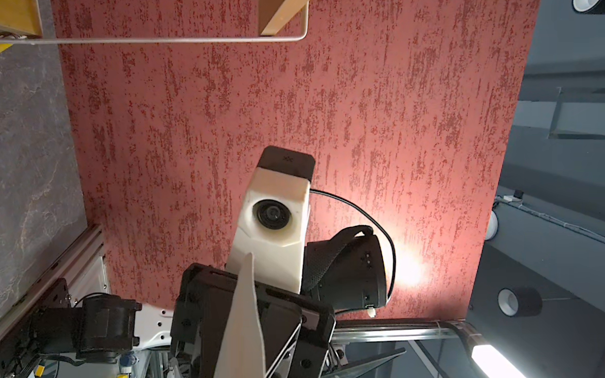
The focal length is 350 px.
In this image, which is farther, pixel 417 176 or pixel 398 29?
pixel 417 176

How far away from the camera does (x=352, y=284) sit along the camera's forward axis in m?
0.284

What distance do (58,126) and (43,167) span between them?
0.092 meters

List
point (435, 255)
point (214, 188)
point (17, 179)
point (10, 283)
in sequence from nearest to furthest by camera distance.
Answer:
point (10, 283) → point (17, 179) → point (214, 188) → point (435, 255)

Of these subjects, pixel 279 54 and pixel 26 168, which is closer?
pixel 26 168

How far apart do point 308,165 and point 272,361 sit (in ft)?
0.324

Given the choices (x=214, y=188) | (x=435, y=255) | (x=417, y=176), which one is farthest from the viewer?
(x=435, y=255)

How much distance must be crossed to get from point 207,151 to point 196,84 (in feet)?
0.424

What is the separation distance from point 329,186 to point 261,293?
24.78 inches

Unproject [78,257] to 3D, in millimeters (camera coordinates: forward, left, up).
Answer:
(600, 432, -123)

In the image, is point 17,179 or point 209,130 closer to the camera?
point 17,179

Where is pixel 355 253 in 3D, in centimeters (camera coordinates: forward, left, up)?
(29.1, -4.1, -5.1)

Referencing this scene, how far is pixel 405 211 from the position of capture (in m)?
0.883

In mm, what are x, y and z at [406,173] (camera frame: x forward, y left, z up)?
(861, -228, 28)

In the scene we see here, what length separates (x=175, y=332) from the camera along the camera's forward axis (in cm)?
21.7

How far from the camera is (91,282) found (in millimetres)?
652

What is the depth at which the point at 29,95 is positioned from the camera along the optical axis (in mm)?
479

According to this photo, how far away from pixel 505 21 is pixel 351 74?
0.318 metres

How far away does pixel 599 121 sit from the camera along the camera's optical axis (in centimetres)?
237.0

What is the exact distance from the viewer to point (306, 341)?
0.219m

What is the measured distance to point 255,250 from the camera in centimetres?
19.9

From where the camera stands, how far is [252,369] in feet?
0.273

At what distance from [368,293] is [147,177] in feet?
1.976
